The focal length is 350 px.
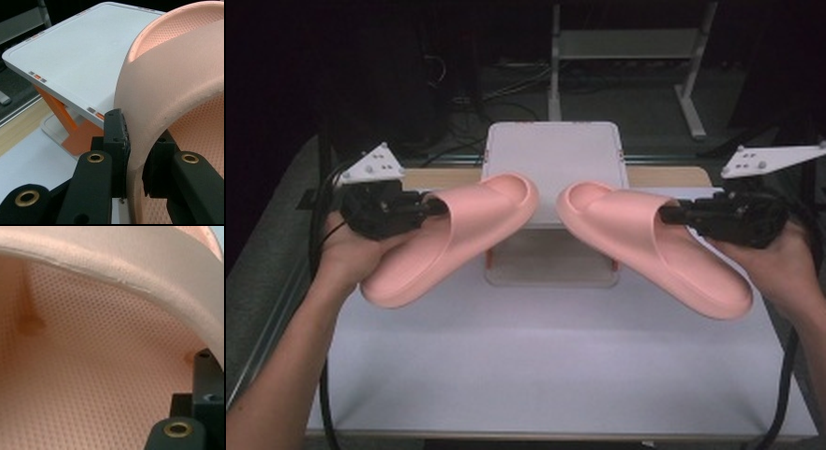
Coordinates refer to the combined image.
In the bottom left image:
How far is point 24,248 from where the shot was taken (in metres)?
0.081

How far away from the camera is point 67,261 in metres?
0.079

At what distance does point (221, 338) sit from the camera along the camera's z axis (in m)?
0.081

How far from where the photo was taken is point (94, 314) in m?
0.172

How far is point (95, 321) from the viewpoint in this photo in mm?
172

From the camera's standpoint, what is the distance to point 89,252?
78mm

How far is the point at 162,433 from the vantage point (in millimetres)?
68

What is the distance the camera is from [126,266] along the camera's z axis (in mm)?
78
